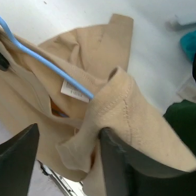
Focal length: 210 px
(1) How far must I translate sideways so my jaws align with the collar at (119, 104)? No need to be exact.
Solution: Right by 3 cm
